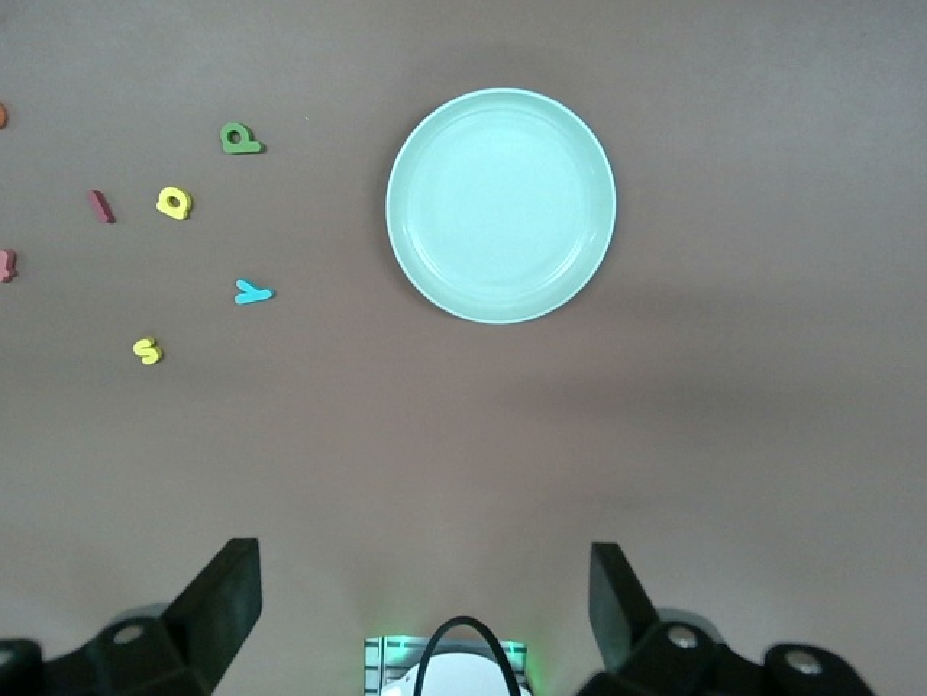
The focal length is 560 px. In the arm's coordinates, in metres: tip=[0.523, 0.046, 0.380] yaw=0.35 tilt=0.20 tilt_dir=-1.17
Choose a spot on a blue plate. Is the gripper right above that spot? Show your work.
Blue plate: at (503, 199)
Where the gripper would land: (446, 290)
Offset right in the image ~ 0.052 m
Offset up in the image ~ 0.080 m
Image right, in the arm's axes = (cos(yaw), sin(yaw)) = (cos(0.35), sin(0.35)) = (0.939, 0.343)
Image up, in the arm's axes = (-sin(yaw), cos(yaw)) = (-0.343, 0.939)
Move = offset right * image right + offset up * image up = 0.052 * (0.939, 0.343) + 0.080 * (-0.343, 0.939) = (0.021, 0.093) m
New position = tip + move = (0.523, 0.046) + (0.021, 0.093) = (0.544, 0.139) m
Length of the move = sqrt(0.021**2 + 0.093**2) = 0.095 m
Lined up (within 0.02 m)? 0.095 >= 0.02, so no
